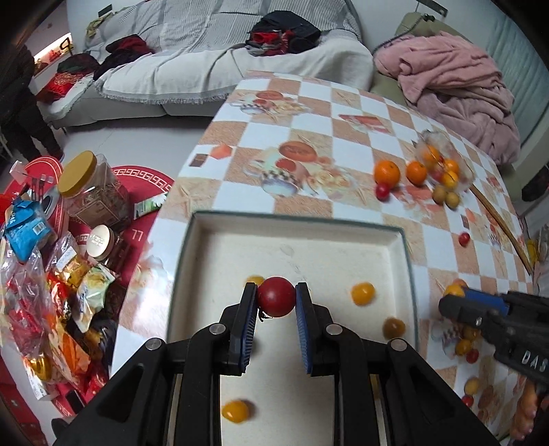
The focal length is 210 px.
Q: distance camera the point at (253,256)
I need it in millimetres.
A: 199 mm
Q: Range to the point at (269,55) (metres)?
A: 0.662 m
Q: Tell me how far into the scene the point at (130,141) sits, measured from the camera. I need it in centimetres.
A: 105.6 cm
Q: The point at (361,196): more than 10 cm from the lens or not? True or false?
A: true
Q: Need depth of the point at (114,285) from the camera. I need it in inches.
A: 12.0 in
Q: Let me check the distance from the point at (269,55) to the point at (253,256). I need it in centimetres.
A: 91.0 cm
